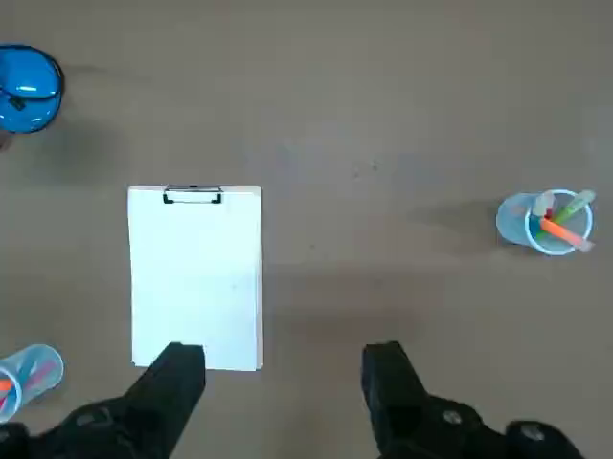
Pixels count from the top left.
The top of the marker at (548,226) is 10.9 cm above the table.
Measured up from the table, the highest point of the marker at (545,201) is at 9.8 cm.
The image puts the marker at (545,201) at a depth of 49.9 cm.
